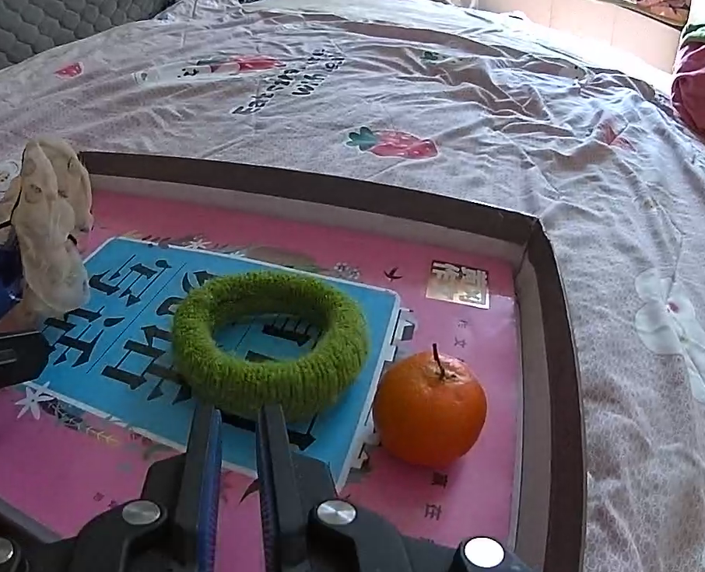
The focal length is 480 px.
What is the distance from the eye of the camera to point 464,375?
15.2cm

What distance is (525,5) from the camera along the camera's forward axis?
225.1 centimetres

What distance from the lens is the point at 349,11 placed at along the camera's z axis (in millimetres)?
1049

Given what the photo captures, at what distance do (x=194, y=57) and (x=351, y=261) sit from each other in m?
0.466

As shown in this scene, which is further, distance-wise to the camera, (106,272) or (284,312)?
(106,272)

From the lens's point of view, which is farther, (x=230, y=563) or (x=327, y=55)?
(x=327, y=55)

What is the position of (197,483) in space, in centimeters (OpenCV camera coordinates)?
(-2.7, 3.7, 7.9)

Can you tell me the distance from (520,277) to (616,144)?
326 millimetres

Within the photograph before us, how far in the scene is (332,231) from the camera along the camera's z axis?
270mm

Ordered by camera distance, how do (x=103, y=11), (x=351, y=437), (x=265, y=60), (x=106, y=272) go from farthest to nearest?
(x=103, y=11)
(x=265, y=60)
(x=106, y=272)
(x=351, y=437)

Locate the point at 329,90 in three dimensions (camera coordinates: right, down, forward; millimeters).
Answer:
(-17, -205, 476)

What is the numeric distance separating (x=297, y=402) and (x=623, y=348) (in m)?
0.173

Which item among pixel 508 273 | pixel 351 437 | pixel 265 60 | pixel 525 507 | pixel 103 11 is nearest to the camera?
pixel 525 507

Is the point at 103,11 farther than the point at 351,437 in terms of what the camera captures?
Yes

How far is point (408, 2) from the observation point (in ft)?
4.323

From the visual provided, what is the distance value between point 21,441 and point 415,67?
59.8 centimetres

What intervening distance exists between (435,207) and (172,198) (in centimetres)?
16.4

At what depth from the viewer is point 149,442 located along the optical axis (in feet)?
0.492

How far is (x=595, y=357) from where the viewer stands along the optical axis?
0.696 ft

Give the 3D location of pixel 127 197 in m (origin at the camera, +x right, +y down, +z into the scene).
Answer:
(-0.147, -0.061, 0.288)

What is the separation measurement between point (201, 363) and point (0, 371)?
70mm

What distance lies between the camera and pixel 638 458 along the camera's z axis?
167 millimetres

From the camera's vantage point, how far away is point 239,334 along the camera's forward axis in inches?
7.76
